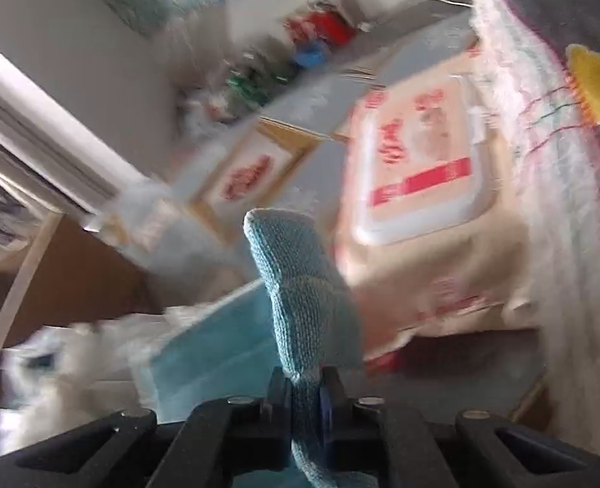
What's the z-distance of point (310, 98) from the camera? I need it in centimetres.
47.3 cm
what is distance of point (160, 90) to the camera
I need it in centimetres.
183.3 cm
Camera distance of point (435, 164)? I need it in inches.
9.3 in
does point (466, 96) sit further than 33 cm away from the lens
no
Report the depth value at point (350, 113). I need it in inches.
15.9 in
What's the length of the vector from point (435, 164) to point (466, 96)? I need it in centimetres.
4.9 cm
